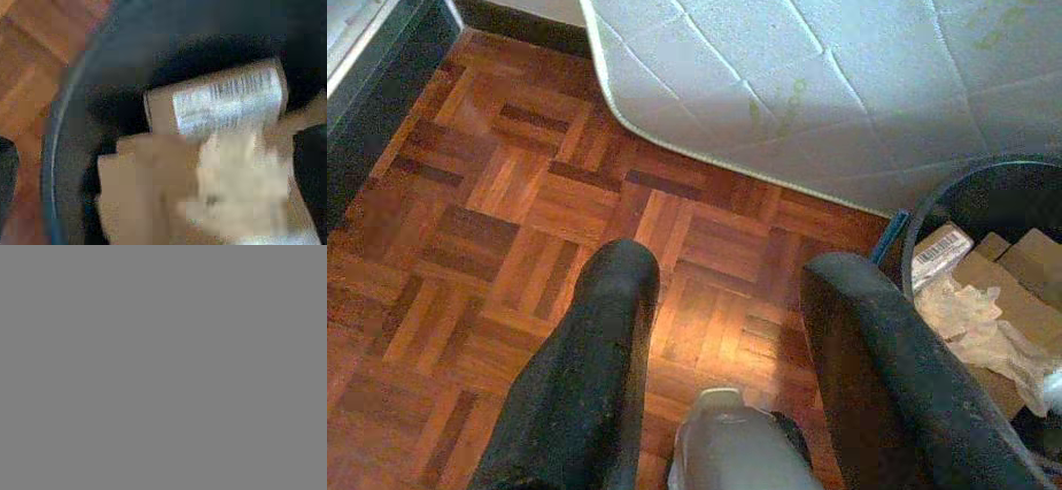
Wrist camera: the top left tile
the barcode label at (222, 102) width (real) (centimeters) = 4.0
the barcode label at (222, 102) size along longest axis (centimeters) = 9.0
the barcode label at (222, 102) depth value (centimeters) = 35.0
